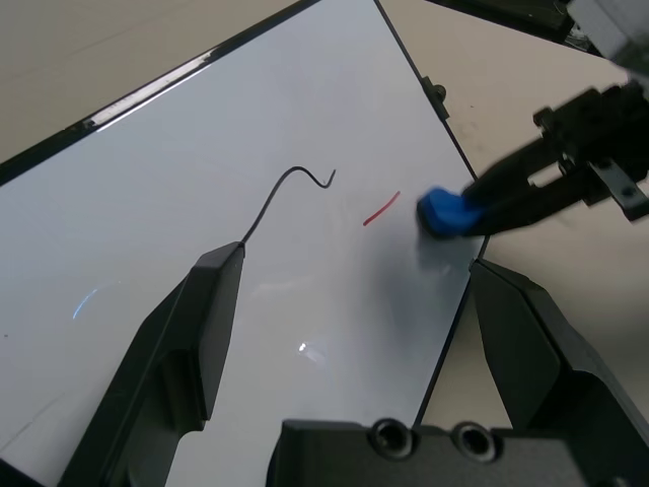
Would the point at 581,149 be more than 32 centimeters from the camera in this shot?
nope
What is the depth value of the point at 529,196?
~22.9 centimeters
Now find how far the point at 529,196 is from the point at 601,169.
~3.6 centimeters
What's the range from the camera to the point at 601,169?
~20.5 centimeters
